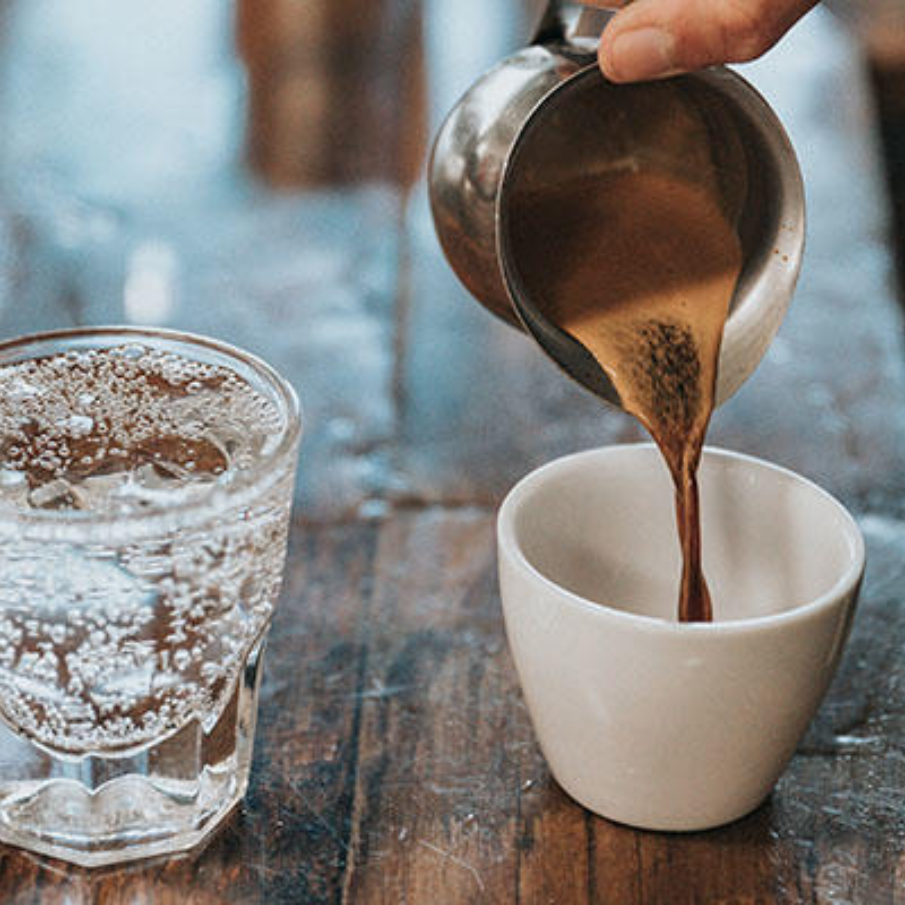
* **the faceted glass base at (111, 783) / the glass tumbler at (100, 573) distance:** 51 mm
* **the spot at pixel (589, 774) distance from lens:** 459 mm
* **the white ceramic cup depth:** 438 mm
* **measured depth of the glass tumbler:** 424 mm
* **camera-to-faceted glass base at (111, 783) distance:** 456 mm
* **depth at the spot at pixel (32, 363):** 471 mm
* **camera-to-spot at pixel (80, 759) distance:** 453 mm
